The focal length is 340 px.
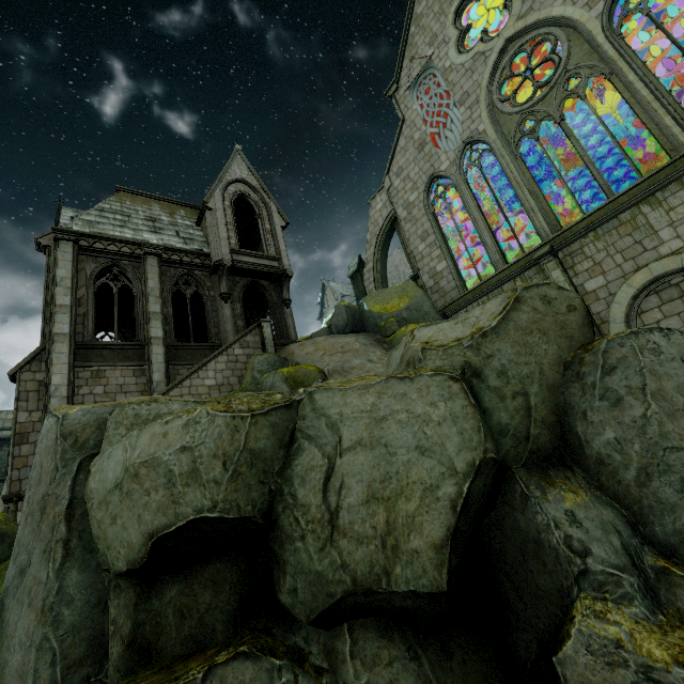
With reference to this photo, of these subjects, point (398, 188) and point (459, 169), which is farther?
point (398, 188)

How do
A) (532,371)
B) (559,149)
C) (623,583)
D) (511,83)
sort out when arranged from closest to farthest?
(623,583) < (532,371) < (511,83) < (559,149)

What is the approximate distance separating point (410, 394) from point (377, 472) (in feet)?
2.57

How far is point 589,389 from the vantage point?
10.5 ft

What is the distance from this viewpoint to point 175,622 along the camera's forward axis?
11.2 ft

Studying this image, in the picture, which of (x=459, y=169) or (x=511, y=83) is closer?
(x=459, y=169)

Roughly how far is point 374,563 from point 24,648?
14.8 feet

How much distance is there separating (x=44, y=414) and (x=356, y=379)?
13.7 m

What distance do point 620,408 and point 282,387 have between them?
9874mm

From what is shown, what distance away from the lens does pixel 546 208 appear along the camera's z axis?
45.2 ft

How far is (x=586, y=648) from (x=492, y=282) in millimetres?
14270

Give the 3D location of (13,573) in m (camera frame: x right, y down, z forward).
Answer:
(-4.99, 3.51, 5.20)

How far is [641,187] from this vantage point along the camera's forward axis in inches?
431

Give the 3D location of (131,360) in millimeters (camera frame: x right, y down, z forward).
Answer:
(-9273, 826, 15102)

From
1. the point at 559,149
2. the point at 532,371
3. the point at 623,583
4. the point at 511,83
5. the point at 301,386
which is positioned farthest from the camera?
the point at 559,149

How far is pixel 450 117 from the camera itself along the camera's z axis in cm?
1736

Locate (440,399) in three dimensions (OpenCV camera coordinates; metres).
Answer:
(0.93, 0.54, 3.23)

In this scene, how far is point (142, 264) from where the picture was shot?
1681 cm

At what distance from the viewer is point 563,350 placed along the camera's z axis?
11.8 feet

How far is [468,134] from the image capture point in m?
16.5

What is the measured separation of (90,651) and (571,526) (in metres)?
5.47

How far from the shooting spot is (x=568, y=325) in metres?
3.66
